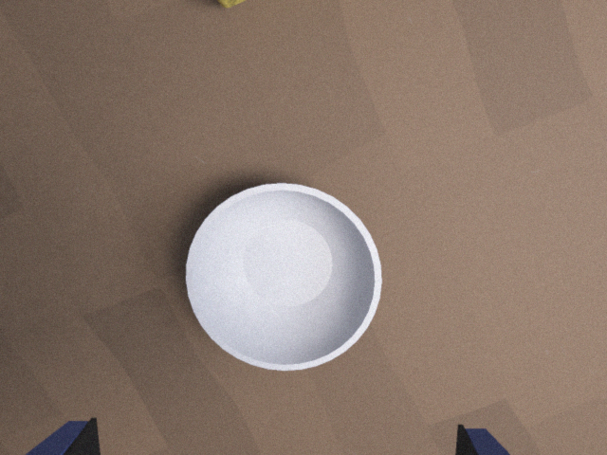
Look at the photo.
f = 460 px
### What's the camera's distance to the spot at pixel 483,66?
About 214 millimeters.

### What distance is the bowl seen at 284,277 from the camera at?
About 236 millimeters.

### distance from the bowl seen at 284,277 to the spot at pixel 473,81?
About 133 millimeters.

### How much distance separates the camera from the spot at pixel 579,401?
About 248 millimeters.

